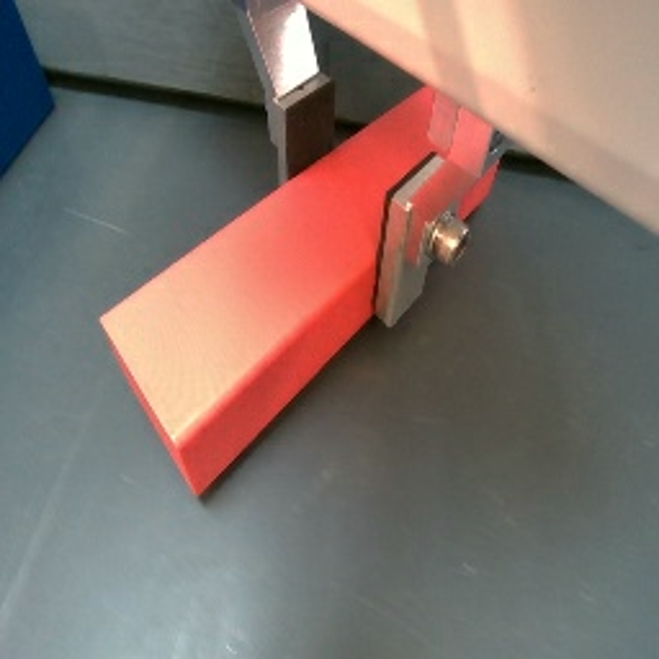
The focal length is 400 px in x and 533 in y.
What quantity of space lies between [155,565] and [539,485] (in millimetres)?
113

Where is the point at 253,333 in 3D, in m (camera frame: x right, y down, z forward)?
(-0.018, 0.000, 0.105)

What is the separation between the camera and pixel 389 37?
0.073 metres

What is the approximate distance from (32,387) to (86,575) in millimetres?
53

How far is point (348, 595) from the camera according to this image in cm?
10.6

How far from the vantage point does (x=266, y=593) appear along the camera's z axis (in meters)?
0.105

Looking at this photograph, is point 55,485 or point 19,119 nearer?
point 55,485

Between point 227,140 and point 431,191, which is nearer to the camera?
point 431,191

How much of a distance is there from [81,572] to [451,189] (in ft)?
0.416

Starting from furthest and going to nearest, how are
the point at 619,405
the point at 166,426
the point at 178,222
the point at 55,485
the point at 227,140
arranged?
the point at 227,140, the point at 178,222, the point at 619,405, the point at 55,485, the point at 166,426

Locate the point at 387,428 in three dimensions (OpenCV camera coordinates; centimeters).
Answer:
(2.1, 2.3, 12.9)

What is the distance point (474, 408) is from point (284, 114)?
94mm

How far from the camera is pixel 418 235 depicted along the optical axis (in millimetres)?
110

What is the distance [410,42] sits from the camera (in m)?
0.071

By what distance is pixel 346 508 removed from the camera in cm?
11.7

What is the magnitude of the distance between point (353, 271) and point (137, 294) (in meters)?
0.060

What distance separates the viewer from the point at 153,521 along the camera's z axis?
0.112 metres

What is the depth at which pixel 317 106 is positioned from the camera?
5.23 inches

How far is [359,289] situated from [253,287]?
1.25 inches

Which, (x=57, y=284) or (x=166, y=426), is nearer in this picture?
(x=166, y=426)

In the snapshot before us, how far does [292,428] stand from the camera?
12.7cm

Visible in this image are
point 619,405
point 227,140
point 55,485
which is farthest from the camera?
point 227,140

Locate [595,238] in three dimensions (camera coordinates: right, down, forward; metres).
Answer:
(0.122, -0.031, 0.177)
